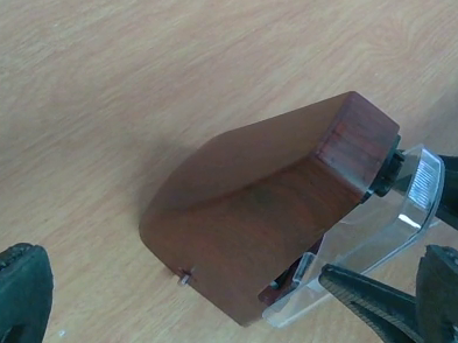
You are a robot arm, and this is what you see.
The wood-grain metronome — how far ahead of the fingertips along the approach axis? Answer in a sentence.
The wood-grain metronome lies ahead of the gripper tips, along the gripper axis, by 0.095 metres.
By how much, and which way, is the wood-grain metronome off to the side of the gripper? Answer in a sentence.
The lateral move that lines the hand up with the wood-grain metronome is 0.007 metres right.
